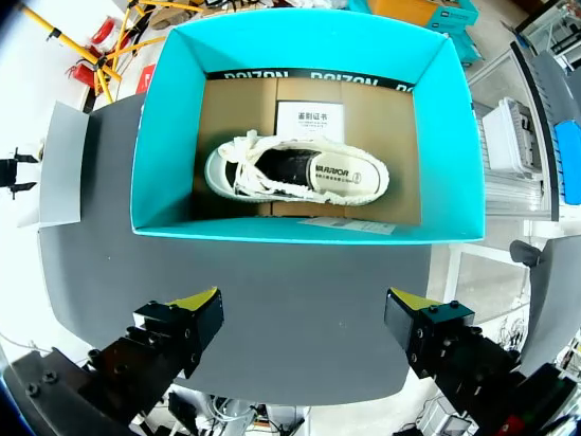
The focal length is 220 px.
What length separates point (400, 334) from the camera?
0.290ft

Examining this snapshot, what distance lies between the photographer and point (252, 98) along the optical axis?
0.34m

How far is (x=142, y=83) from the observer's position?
1.05 meters

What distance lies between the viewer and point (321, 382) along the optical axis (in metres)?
0.35

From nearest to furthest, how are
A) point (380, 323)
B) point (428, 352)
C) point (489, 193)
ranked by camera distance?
point (428, 352) < point (380, 323) < point (489, 193)

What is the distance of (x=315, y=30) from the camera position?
0.733 feet

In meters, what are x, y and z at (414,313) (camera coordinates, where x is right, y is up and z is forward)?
(0.052, -0.042, 0.079)

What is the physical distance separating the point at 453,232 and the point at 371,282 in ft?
0.52

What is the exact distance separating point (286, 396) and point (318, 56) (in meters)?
0.63

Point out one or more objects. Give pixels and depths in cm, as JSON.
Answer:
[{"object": "white card", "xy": [308, 117], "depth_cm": 34.4}, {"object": "teal shoebox", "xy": [166, 144], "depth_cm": 25.9}, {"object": "cream shoe", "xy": [293, 170], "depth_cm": 26.9}]

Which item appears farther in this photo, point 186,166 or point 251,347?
point 251,347

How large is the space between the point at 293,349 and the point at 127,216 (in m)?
0.41

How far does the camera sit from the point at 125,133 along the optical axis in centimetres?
36.7

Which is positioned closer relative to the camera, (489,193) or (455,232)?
(455,232)

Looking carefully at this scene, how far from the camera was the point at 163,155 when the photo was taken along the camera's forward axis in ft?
0.84

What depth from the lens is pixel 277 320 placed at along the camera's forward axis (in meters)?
0.35

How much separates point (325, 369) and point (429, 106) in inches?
19.94

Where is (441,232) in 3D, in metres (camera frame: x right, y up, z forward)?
(0.205, -0.020, 0.253)
